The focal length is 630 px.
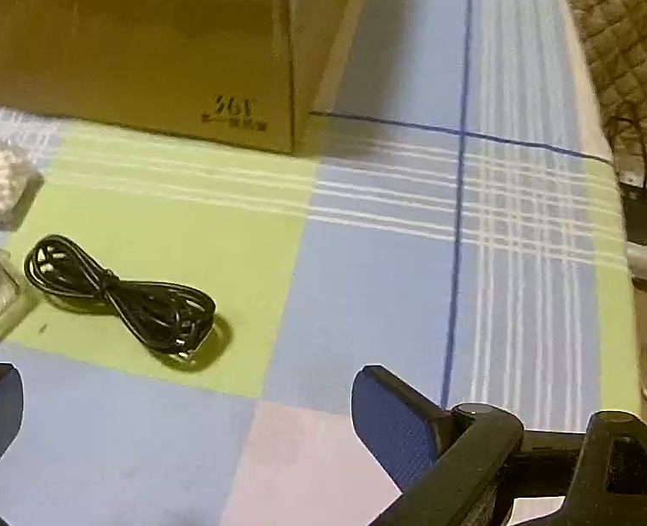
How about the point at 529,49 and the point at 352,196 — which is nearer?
the point at 352,196

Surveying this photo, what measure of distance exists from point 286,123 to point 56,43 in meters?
0.128

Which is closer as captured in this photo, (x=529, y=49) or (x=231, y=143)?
(x=231, y=143)

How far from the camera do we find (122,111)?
33.5 cm

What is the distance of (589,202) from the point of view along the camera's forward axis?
1.072ft

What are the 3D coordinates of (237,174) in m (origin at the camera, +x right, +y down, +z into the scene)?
(-0.044, -0.046, 0.330)

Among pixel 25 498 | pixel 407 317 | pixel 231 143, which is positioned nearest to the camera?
pixel 25 498

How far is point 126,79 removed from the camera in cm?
31.4

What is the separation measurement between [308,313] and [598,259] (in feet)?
0.494

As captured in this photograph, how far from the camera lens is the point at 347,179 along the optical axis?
33.1 centimetres

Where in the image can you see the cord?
(129,294)

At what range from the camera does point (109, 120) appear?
0.343 metres

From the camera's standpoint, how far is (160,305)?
262 mm

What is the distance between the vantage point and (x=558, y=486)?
9.2 centimetres

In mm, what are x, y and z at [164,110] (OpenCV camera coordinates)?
(-84, -82, 328)

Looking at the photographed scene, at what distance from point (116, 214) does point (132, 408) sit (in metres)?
0.108

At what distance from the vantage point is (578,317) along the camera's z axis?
0.286m

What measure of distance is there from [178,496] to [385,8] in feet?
1.117
